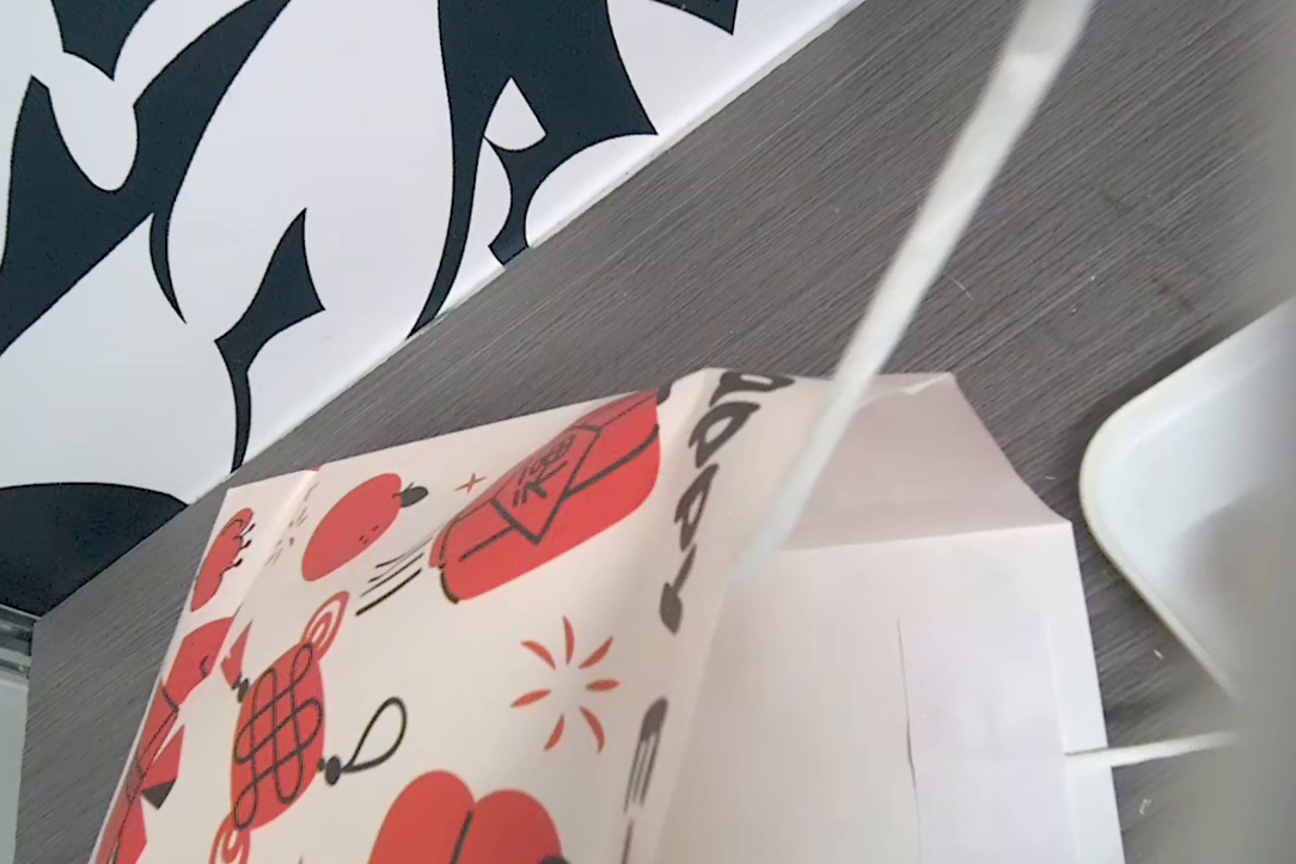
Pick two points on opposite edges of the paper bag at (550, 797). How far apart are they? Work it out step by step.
True size ≈ 27.2 cm
Endpoints: (113, 801), (1071, 793)
Size in pixels = √((1071 - 113)² + (801 - 793)²) = 958 px
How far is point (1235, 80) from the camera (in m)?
0.313
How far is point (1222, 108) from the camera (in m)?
0.310
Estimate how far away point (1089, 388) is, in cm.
28.6
